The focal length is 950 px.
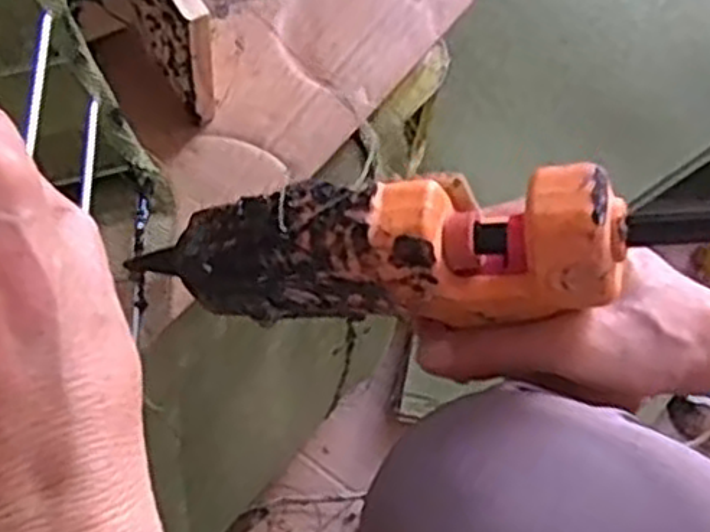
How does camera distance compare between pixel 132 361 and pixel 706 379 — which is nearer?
pixel 132 361

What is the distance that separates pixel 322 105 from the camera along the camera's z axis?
0.519 meters

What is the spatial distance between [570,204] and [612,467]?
80mm

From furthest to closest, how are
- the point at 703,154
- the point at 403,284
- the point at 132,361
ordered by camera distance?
1. the point at 703,154
2. the point at 403,284
3. the point at 132,361

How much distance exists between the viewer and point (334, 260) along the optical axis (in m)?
0.330

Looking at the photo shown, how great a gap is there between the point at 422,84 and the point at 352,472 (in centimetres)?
33.9

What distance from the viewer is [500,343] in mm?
345

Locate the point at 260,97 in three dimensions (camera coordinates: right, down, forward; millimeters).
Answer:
(-52, -92, 519)

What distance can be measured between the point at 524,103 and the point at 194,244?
584 millimetres

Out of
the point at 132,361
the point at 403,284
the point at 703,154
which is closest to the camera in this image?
the point at 132,361

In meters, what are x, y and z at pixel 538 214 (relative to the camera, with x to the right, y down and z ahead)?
(0.056, -0.016, 0.304)

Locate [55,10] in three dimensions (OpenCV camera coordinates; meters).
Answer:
(-0.112, -0.096, 0.349)

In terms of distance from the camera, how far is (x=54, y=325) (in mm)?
197

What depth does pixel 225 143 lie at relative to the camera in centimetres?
50.3

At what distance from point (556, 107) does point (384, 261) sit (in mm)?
601

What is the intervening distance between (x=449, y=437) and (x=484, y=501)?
1.09 inches

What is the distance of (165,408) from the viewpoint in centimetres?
53.0

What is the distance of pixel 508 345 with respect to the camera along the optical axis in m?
0.345

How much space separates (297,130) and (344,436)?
1.159 feet

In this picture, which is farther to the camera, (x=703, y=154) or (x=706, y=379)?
(x=703, y=154)

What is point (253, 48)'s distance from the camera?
53.7 centimetres

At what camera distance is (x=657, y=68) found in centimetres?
91.1
